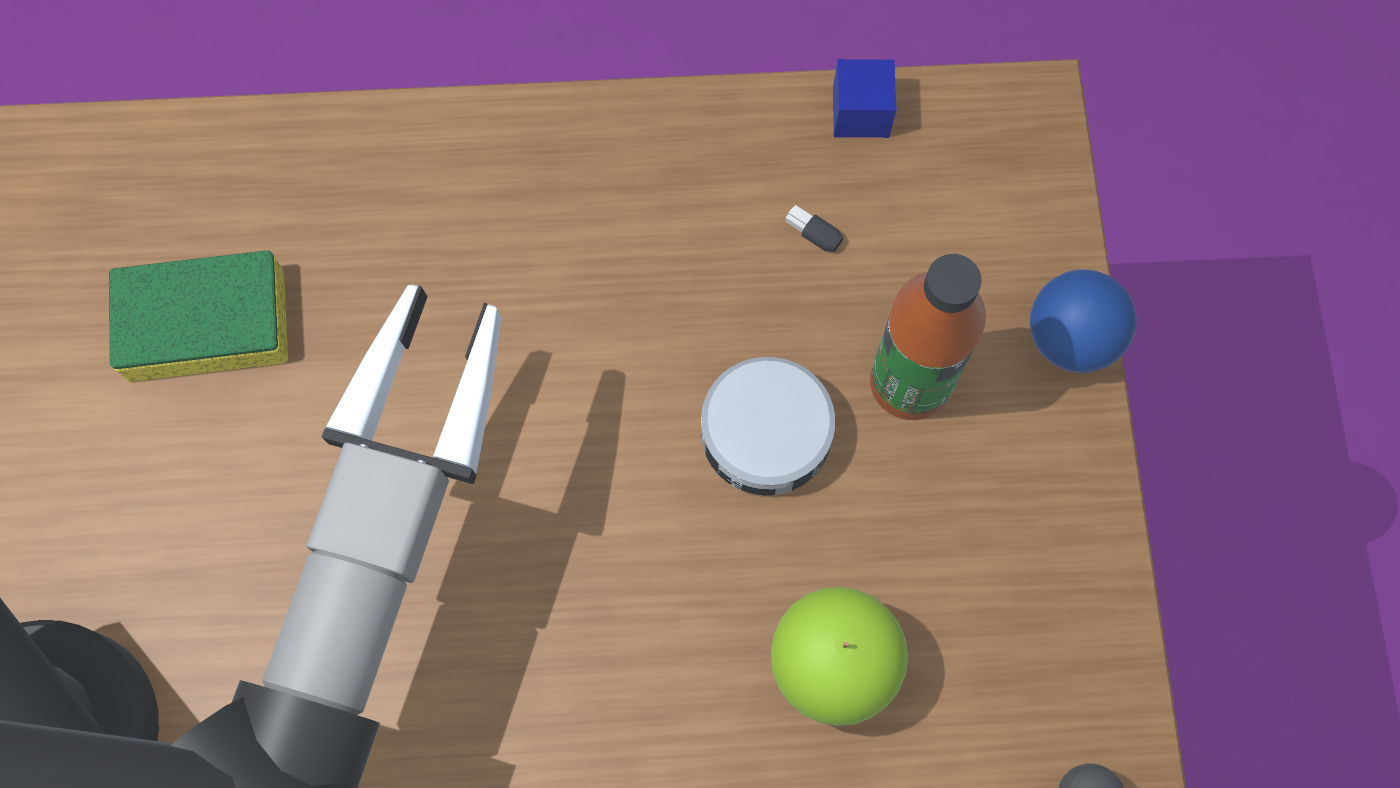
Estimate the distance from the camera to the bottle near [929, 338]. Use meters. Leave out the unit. 0.857
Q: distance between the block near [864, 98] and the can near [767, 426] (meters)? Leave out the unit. 0.241
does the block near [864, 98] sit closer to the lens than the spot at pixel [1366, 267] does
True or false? true
